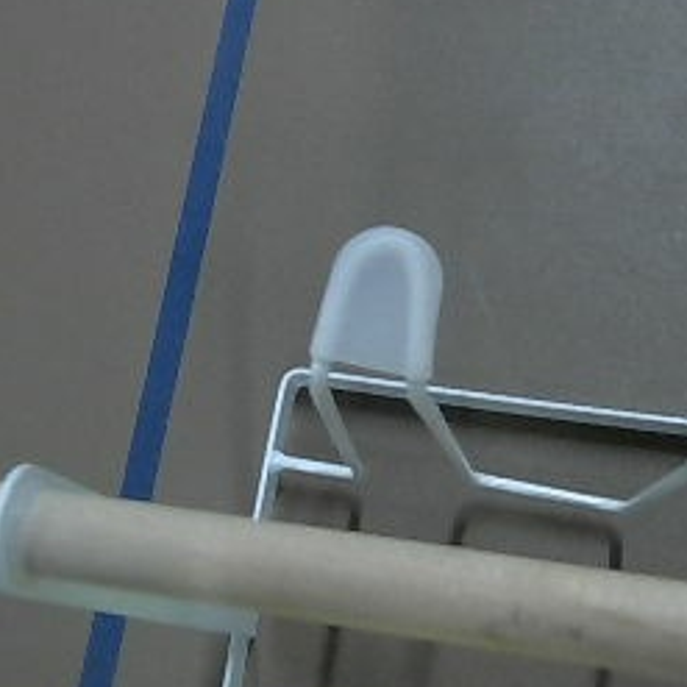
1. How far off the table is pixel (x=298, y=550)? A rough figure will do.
7 inches
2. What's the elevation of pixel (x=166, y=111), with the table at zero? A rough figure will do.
0 inches
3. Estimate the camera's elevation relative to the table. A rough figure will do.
14 inches
